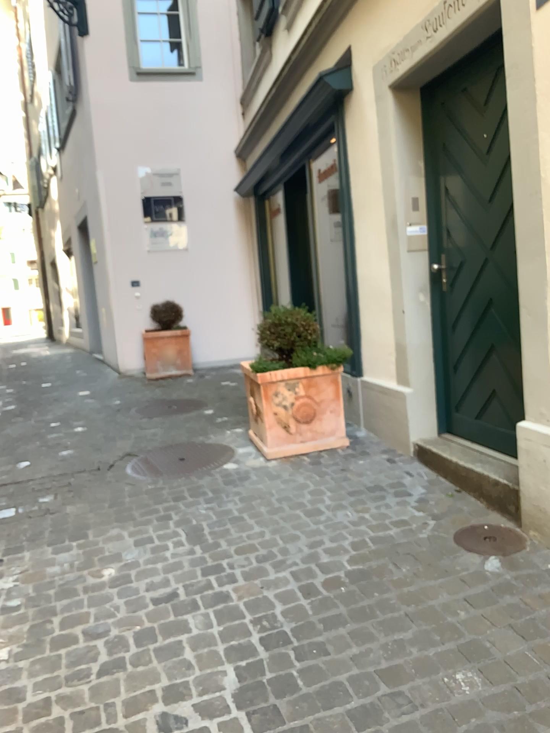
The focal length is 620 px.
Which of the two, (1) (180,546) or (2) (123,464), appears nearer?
(1) (180,546)

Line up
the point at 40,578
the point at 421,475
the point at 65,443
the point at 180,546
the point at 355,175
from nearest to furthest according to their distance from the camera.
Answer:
the point at 40,578, the point at 180,546, the point at 421,475, the point at 355,175, the point at 65,443

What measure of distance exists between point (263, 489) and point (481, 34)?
2.47 metres

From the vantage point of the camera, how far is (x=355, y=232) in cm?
420

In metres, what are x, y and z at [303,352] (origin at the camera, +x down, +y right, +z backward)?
(-0.08, 0.18, -3.93)

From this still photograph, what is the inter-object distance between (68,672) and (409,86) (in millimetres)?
3261

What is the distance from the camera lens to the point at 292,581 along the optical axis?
2424 mm

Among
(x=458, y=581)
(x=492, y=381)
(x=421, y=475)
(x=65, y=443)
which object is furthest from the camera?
(x=65, y=443)

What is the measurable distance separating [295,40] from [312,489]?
134 inches

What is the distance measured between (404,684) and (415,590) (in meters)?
0.49

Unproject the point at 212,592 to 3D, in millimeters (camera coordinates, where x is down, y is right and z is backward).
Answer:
(884, -248, -2391)

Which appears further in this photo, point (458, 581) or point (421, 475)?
point (421, 475)

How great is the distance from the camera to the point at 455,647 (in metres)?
1.98

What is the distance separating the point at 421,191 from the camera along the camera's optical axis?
355 cm

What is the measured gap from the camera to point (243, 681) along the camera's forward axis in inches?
75.1

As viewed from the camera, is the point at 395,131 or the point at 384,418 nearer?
the point at 395,131

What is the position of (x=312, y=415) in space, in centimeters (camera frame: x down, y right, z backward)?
(32, 23, -393)

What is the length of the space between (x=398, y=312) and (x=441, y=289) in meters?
0.33

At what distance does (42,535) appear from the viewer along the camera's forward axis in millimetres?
3039

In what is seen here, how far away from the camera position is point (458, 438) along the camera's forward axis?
3.59m

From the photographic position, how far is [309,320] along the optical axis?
3.99m

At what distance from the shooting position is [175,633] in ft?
7.10

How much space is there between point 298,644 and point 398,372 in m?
1.97
